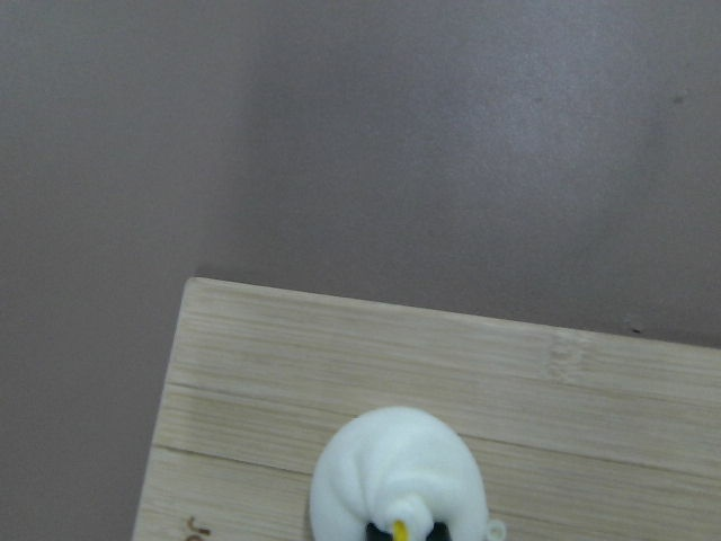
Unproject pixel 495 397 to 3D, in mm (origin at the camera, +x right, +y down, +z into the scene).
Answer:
(47, 45, 182)

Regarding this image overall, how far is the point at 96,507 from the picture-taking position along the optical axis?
208mm

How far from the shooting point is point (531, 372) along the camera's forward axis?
18.3 cm

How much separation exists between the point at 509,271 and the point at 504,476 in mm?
77

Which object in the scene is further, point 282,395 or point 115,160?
point 115,160

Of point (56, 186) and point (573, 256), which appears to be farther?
point (56, 186)

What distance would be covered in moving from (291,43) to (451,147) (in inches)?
3.47

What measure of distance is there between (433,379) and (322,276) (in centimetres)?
6.2

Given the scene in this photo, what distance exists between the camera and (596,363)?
0.181 m

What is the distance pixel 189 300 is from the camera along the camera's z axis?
0.202m

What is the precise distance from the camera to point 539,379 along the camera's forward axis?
18.2 centimetres

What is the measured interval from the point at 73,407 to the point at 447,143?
0.192 metres

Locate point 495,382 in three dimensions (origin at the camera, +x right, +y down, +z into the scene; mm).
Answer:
(47, 40, 183)

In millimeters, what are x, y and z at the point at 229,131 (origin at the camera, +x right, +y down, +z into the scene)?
(-59, -61, 232)

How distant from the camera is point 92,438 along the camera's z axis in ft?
0.699

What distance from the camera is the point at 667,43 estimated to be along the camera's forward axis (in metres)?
0.218

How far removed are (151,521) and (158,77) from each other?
188mm

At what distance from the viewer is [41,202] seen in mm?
235

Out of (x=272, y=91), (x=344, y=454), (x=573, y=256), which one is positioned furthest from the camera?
(x=272, y=91)

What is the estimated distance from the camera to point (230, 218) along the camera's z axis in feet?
0.737

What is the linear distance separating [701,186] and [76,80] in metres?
0.278

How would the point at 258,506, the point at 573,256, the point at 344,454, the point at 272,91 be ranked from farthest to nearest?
the point at 272,91 → the point at 573,256 → the point at 258,506 → the point at 344,454

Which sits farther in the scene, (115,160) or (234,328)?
(115,160)
